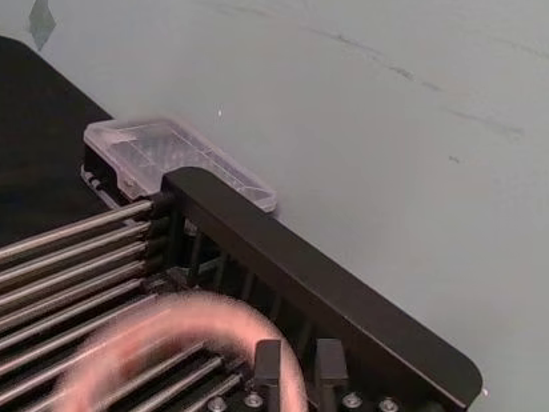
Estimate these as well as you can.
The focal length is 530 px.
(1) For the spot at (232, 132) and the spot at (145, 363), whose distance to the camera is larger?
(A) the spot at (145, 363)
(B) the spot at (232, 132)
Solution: (B)
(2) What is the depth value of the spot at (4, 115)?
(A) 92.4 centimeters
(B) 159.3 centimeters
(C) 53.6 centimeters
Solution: (C)
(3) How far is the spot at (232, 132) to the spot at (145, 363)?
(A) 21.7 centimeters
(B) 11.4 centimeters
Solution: (A)
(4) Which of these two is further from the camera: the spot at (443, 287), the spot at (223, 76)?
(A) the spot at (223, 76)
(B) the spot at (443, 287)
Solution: (A)
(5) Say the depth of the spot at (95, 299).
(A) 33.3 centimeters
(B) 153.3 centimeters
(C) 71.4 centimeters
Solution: (A)
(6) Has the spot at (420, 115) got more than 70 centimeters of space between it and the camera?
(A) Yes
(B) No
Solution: (B)
